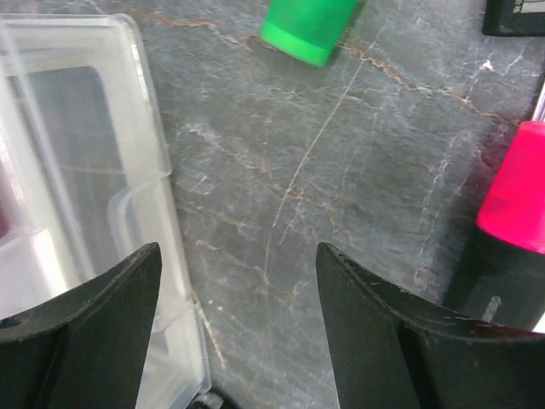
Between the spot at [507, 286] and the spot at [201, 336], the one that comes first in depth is the spot at [507, 286].
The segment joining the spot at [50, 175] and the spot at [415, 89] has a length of 14 cm.
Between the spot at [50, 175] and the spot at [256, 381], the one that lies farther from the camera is the spot at [256, 381].
